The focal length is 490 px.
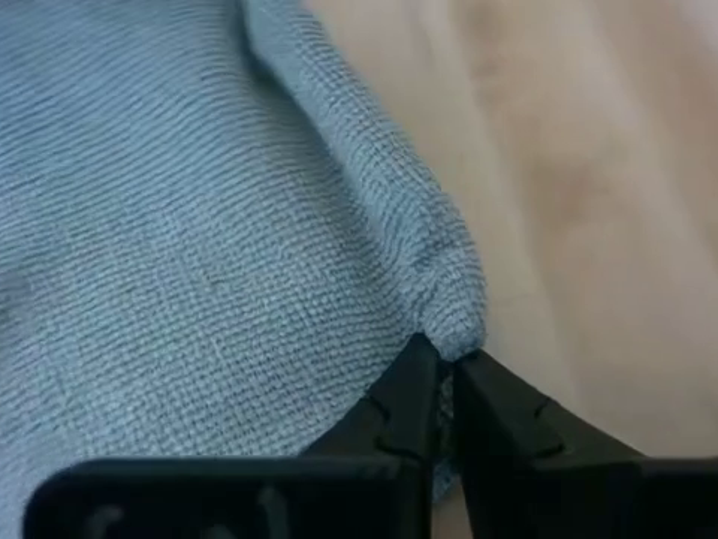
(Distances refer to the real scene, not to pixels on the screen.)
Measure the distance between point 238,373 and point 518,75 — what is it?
10.4cm

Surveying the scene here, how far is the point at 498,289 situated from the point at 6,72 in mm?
138

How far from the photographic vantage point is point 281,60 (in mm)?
120

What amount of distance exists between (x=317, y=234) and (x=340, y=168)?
18 mm

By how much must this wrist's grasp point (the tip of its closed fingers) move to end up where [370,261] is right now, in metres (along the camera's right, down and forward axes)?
(-0.016, -0.022, 0.000)

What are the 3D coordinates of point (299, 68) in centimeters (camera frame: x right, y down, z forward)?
(-1.4, -4.8, 11.6)

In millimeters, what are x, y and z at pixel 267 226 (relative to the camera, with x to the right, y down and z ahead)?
(-20, -10, 111)

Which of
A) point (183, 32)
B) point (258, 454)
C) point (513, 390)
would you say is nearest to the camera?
point (513, 390)

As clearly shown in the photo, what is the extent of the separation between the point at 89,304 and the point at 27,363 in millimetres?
17

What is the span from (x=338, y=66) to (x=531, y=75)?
2.12 inches

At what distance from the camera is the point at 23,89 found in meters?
0.132

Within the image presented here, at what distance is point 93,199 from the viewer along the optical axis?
0.396 feet

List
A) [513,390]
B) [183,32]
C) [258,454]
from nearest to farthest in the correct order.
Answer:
[513,390]
[258,454]
[183,32]

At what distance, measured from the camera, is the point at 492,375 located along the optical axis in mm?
82

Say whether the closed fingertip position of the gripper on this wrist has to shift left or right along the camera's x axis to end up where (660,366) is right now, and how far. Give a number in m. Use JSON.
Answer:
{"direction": "right", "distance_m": 0.046}

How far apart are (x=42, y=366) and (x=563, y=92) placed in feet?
0.463

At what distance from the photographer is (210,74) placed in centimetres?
12.3

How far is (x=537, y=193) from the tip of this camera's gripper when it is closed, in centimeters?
4.7

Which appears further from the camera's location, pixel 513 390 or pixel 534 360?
pixel 534 360

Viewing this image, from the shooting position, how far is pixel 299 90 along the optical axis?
0.118 metres

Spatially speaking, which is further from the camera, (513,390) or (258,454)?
(258,454)

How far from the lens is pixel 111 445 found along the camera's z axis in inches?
3.97

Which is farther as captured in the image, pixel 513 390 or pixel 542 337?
pixel 542 337

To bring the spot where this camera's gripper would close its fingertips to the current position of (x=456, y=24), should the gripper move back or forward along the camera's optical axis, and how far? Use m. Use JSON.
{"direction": "forward", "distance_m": 0.028}

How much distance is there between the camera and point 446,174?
12.1 cm

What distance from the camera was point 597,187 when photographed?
0.115m

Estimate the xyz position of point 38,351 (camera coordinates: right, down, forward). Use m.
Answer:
(-0.070, 0.018, 0.110)
